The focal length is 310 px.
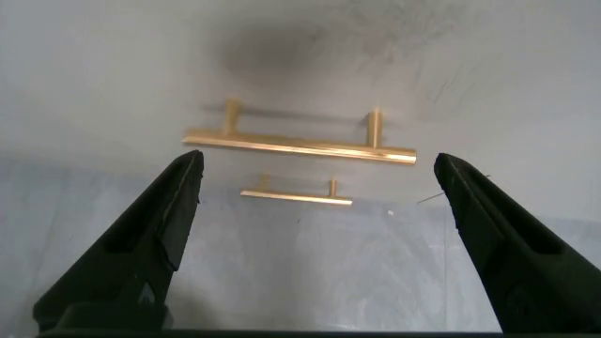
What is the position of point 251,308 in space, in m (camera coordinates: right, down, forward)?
(-0.085, 0.255, 0.554)

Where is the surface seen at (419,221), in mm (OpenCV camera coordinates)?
(244, 108, 619)

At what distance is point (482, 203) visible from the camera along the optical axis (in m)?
0.098

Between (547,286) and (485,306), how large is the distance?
0.639 meters

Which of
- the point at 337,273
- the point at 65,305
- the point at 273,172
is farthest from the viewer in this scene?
the point at 337,273

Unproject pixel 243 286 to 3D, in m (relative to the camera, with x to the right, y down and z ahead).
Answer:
(-0.100, 0.219, 0.562)

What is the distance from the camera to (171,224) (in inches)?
3.73

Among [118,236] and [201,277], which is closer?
[118,236]

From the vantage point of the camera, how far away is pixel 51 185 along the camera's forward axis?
620 millimetres

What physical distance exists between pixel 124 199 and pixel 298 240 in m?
0.353

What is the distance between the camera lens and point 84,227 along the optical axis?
1.947ft

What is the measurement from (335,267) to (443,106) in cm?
44.0

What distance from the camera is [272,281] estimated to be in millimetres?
570

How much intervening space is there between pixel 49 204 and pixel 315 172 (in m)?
0.559

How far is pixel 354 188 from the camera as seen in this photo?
0.480m

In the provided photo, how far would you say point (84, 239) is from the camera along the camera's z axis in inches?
23.11

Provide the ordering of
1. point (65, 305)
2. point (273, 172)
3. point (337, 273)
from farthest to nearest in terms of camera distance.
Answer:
point (337, 273), point (273, 172), point (65, 305)

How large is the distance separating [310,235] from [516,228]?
1.727 feet

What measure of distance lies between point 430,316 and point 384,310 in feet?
0.292

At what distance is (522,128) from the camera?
0.777 feet

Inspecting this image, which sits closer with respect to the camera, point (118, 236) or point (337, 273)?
point (118, 236)

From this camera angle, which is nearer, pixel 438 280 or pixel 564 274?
pixel 564 274

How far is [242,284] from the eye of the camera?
564 mm
